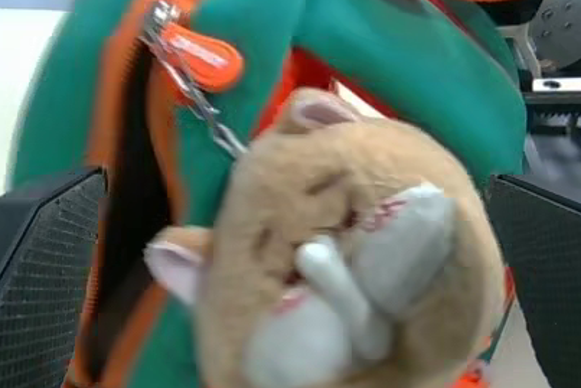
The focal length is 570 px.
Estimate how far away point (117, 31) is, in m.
0.171
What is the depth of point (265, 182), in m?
0.123
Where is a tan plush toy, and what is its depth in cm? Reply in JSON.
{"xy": [343, 280], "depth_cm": 10.7}
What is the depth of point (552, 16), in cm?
27.6
